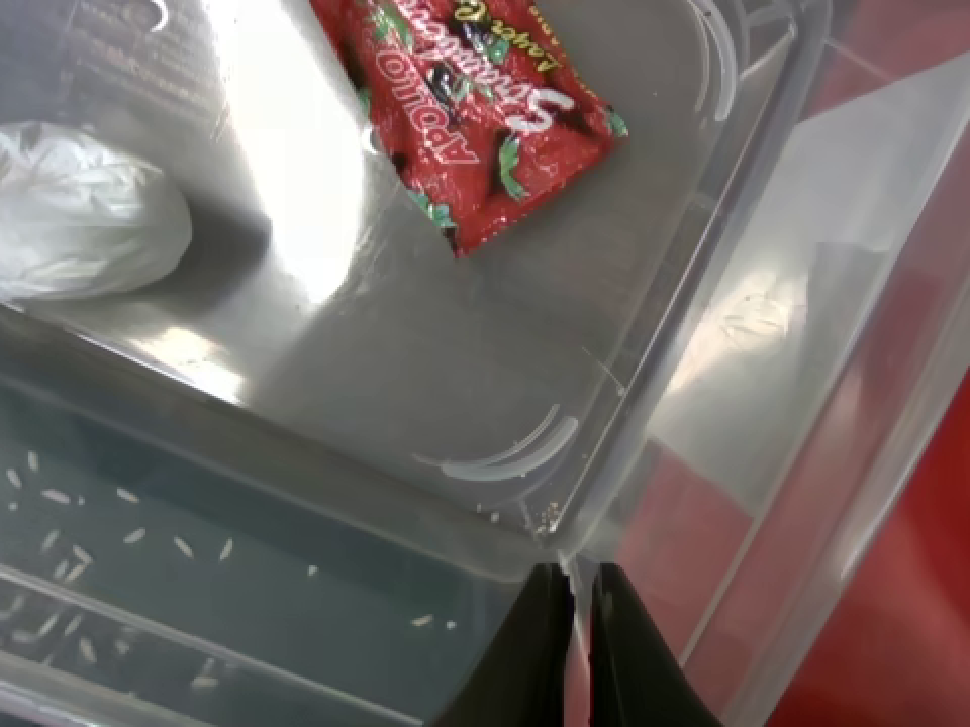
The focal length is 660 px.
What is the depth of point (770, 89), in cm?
17.6
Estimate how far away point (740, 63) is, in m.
0.176
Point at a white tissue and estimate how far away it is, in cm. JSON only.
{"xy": [69, 213], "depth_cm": 13.0}
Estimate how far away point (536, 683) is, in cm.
6.4
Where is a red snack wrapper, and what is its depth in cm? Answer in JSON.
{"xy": [471, 101], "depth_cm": 15.8}
